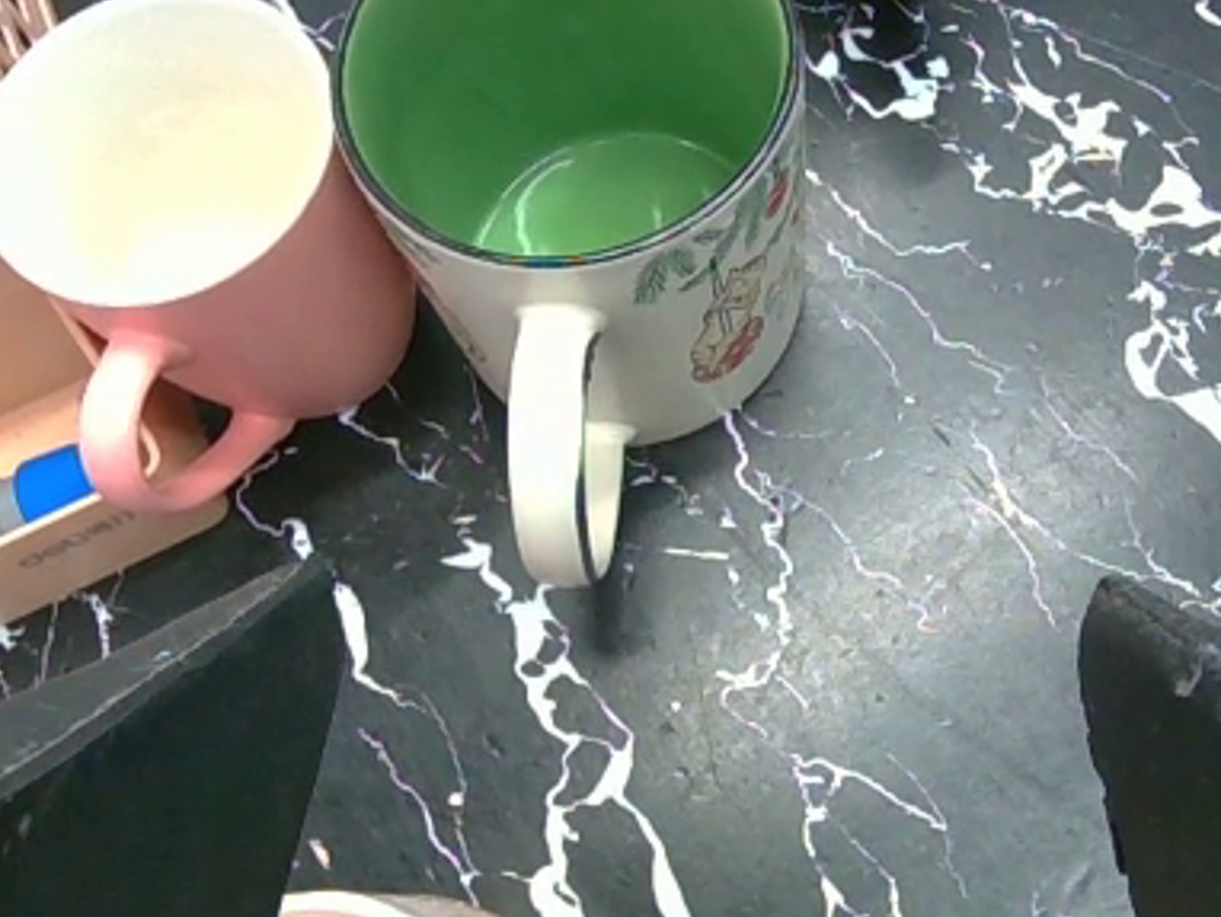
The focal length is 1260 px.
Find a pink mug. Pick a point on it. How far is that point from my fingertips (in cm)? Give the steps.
Where the fingertips would meet: pixel (703, 603), depth ~ 14.9 cm
Pink mug: pixel (161, 186), depth ~ 28.6 cm
Forward = object depth - fingertip depth = 28.6 - 14.9 = 13.7 cm
Right of the fingertips ~ -12.6 cm
Down from the fingertips ~ -7.8 cm
Distance = sqrt(forward**2 + right**2 + down**2) = sqrt(13.7**2 + (-12.6)**2 + (-7.8)**2) = 20.2 cm
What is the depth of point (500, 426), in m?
0.357
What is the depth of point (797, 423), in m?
0.351
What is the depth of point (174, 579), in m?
0.348
